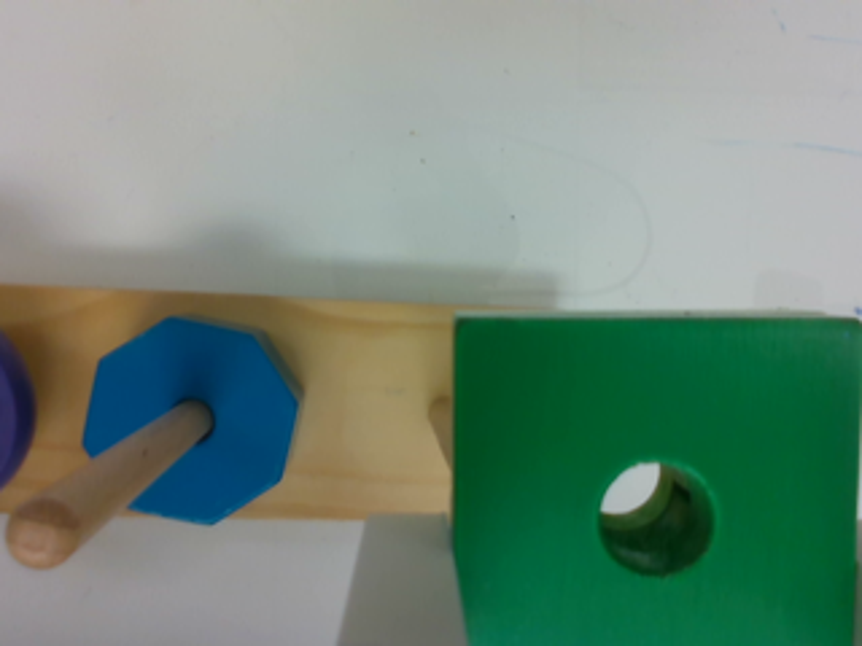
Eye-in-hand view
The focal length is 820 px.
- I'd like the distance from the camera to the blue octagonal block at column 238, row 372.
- 11.4 inches
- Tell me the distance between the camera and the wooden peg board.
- 12.6 inches
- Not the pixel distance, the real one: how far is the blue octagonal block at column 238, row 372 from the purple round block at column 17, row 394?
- 2.9 inches
